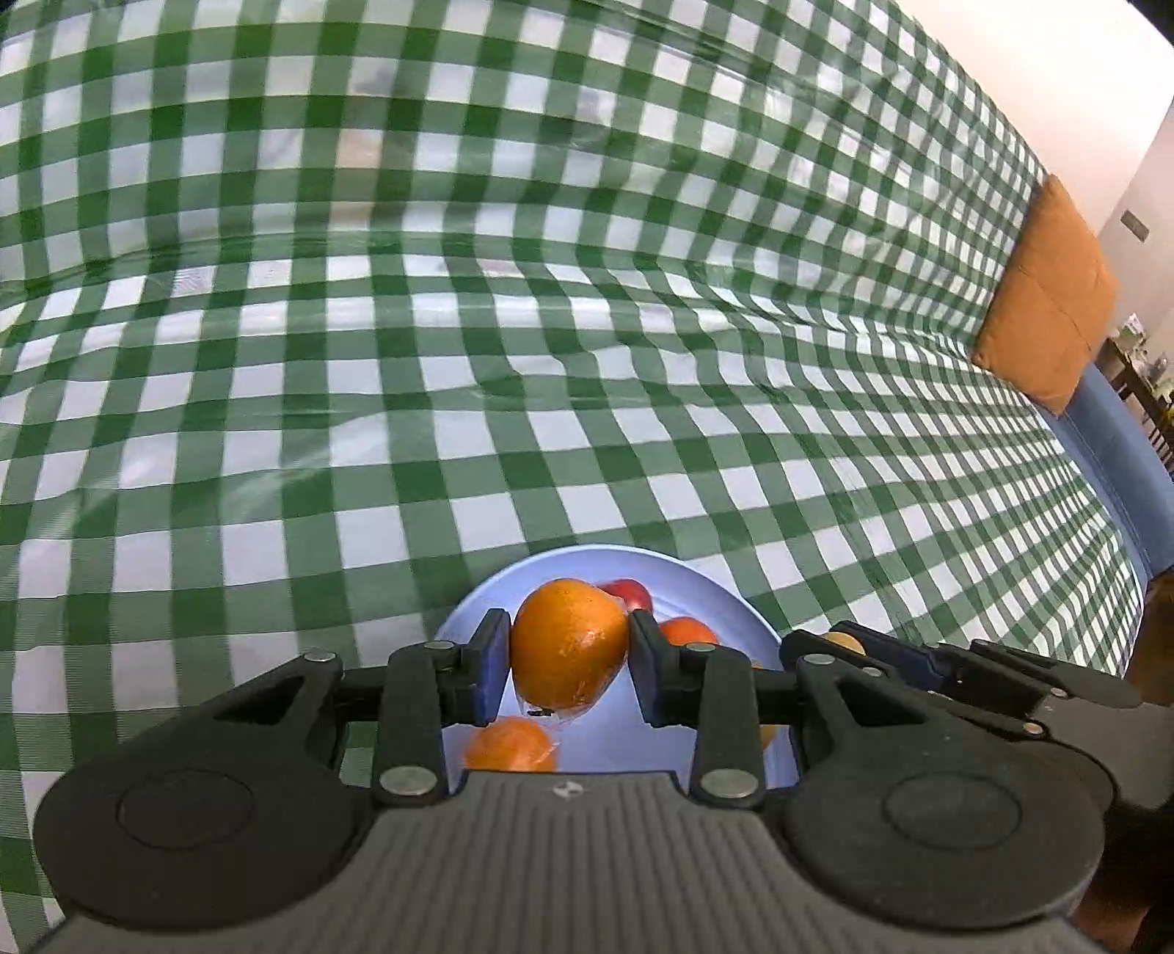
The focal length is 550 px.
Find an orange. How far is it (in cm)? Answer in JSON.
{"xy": [569, 637], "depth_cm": 13.2}
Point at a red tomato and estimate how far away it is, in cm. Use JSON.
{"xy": [687, 627], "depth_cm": 24.5}
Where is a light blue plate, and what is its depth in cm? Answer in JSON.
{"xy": [605, 740], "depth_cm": 23.0}
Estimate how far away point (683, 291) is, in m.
0.488
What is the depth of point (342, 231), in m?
0.363
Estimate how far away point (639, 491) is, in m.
0.325
